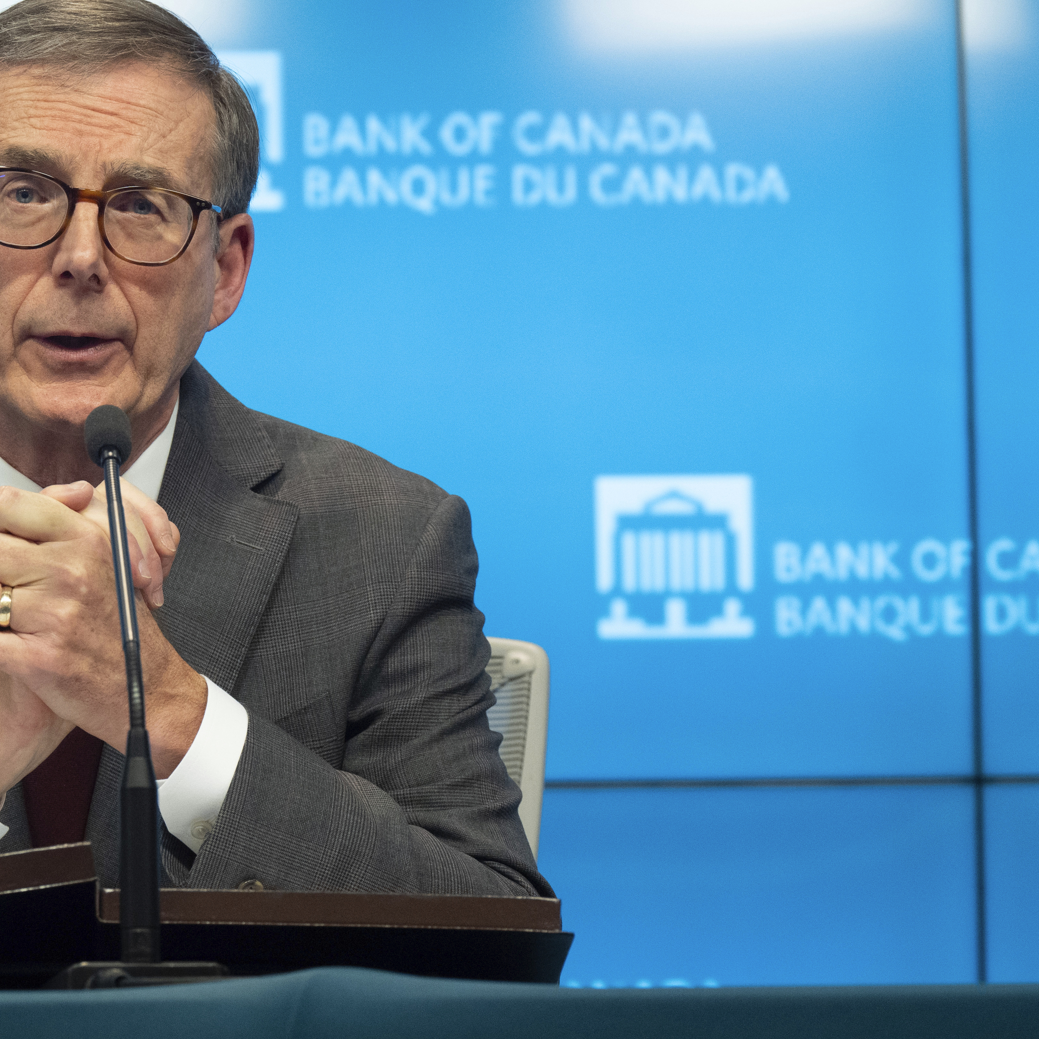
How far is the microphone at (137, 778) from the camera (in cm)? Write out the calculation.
Edge pixels: (106, 403), (144, 965)
Physical span across the line of sight ≈ 20.6 cm
Span in pixels = √((144 − 106)² + (965 − 403)²) = 563 px
Focal length ≈ 7890 px
Distance from the camera = focal length × physical span ÷ span in pixels = 7890 × 20.6 ÷ 563 = 288.7 cm
